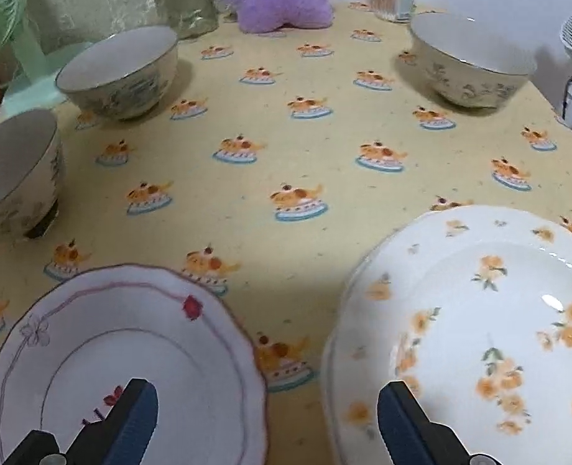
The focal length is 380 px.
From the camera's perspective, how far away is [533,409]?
0.168 m

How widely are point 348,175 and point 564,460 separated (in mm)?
244

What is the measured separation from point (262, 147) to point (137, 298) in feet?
0.536

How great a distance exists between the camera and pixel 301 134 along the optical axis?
1.045ft

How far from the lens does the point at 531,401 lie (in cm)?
17.1

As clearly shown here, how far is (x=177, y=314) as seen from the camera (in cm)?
20.0

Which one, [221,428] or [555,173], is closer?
[221,428]

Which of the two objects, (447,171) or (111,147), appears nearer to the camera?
(447,171)

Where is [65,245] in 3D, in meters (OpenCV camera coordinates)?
(-0.172, 0.006, 0.266)

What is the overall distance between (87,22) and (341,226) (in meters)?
0.521

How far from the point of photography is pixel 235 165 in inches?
11.82

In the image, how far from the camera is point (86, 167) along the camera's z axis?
0.318m

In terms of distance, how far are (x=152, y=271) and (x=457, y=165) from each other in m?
0.245

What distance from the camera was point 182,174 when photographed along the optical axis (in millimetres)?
299

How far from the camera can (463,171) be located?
0.939 ft

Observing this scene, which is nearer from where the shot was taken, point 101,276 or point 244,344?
point 244,344

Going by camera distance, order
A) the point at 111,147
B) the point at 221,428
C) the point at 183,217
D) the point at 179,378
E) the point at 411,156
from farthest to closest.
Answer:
the point at 111,147
the point at 411,156
the point at 183,217
the point at 179,378
the point at 221,428

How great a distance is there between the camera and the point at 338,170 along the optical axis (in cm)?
29.0

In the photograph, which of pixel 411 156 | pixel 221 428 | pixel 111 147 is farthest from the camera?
pixel 111 147

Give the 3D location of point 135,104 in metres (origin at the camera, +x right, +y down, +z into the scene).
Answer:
(-0.132, -0.119, 0.313)

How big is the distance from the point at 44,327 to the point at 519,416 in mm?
286

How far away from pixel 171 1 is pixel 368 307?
439mm

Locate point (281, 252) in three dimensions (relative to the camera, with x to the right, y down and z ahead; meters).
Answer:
(-0.003, 0.013, 0.248)
